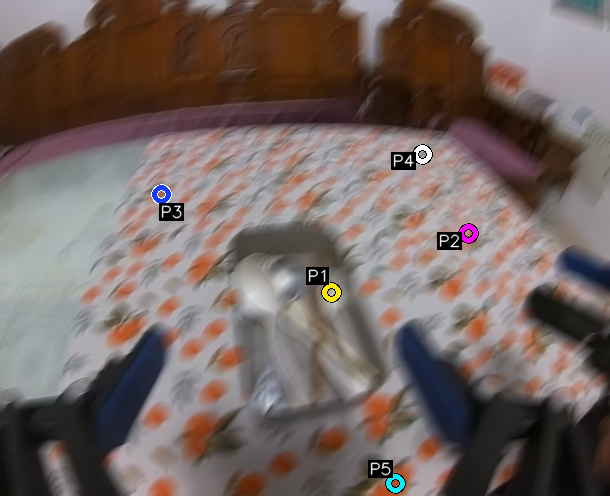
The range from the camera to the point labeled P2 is 0.459 meters.
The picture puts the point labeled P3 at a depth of 0.476 meters.
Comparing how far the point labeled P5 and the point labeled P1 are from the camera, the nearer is the point labeled P5.
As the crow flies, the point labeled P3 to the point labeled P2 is 0.542 meters.
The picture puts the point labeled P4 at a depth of 0.680 meters.
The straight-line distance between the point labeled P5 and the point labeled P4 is 0.691 meters.
